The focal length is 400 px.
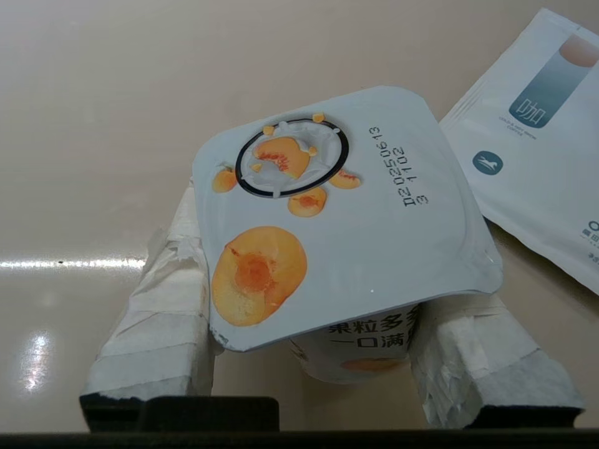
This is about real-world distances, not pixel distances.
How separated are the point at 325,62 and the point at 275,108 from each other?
0.040 meters

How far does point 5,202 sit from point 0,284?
3.9cm

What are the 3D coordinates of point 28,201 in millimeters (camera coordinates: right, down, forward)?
(-125, -11, 178)

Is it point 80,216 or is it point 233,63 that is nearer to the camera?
point 80,216

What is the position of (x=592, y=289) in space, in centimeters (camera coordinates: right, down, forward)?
(11.5, 2.6, 16.8)

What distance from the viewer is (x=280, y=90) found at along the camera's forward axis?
0.206 m

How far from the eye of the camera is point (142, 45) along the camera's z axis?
0.704 feet

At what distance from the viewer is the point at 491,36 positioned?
223 mm

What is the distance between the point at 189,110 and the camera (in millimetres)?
200

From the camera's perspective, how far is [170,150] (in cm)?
19.1

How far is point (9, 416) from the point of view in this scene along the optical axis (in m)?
0.145

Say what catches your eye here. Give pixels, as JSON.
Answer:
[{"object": "cup", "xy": [343, 212]}]

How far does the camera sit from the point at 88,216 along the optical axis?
17.6 centimetres

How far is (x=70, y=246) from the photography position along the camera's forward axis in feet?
0.560

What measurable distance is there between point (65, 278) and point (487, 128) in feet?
0.662

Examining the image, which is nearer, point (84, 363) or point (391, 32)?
point (84, 363)

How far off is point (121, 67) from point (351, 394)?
0.195 metres

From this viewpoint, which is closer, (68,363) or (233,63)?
(68,363)
